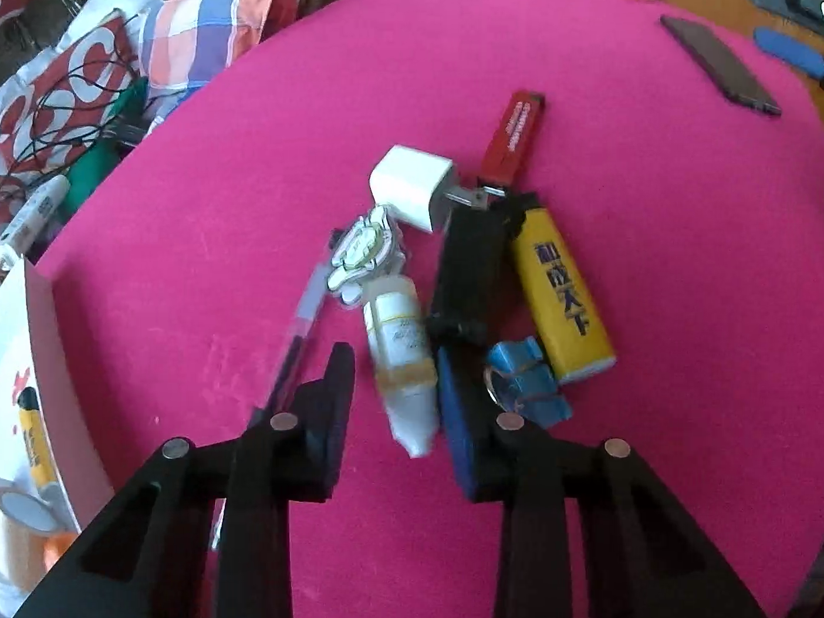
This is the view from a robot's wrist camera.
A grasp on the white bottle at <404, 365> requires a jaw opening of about 1.8cm.
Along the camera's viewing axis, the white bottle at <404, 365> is 10.5cm out.
